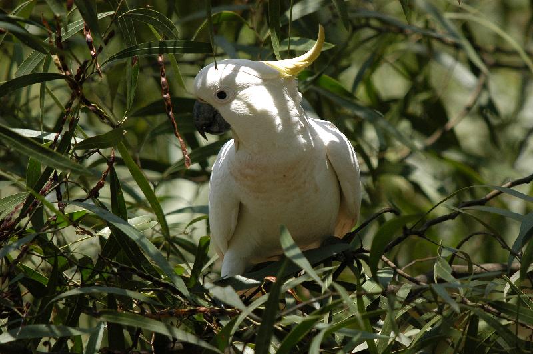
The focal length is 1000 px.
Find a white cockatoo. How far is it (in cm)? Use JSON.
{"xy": [272, 162], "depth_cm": 131.5}
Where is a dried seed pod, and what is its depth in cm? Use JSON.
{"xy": [169, 109], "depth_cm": 119.0}
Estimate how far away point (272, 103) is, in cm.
130.2
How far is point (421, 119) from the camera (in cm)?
183.6
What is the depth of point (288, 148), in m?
1.316
